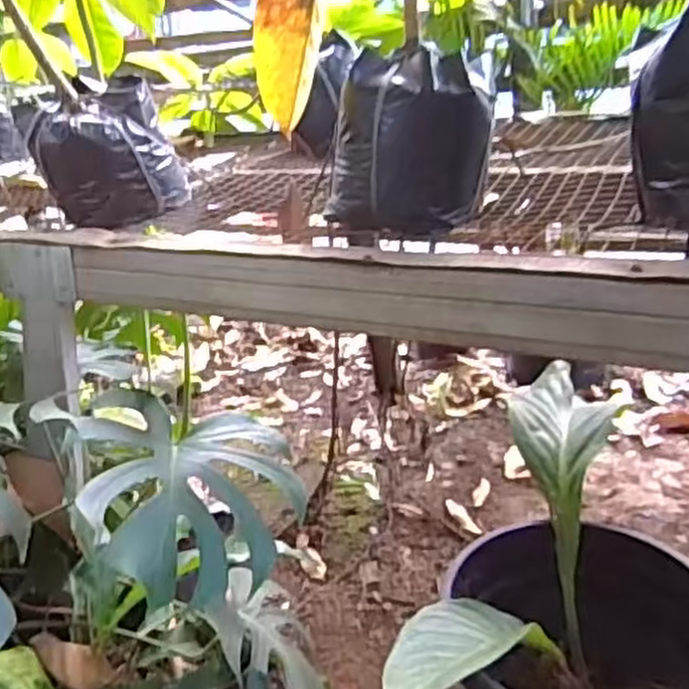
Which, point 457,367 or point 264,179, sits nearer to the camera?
point 264,179

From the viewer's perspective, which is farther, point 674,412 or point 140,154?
point 674,412

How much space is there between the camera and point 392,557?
142.1cm

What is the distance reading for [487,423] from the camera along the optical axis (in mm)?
1811

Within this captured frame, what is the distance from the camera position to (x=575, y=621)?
1.046 meters

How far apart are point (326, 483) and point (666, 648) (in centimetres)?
68.5

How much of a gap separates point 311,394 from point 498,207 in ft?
4.022

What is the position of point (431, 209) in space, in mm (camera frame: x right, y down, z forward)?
(98, -161, 854)

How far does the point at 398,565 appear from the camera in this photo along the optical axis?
1.405 meters

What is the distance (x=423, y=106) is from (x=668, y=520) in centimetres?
100.7

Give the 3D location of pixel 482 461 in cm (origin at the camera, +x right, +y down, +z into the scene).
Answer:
(29.4, 24.2, 168.6)

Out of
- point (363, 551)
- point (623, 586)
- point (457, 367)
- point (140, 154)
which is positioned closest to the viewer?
point (140, 154)

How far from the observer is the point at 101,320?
150.5 cm

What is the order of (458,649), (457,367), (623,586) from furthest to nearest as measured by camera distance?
(457,367)
(623,586)
(458,649)

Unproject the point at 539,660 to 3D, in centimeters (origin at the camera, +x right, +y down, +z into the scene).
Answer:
(25.4, 41.2, 106.7)

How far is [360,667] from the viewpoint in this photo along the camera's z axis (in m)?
1.211

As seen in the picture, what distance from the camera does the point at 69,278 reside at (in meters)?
0.951

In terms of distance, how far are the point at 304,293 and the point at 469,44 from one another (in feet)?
4.136

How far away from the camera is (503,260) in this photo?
2.323 ft

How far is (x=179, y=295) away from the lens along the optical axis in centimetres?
89.0

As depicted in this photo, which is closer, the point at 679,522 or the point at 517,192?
the point at 517,192

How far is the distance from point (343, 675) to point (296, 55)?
91.6 centimetres

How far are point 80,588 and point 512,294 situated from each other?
24.76 inches
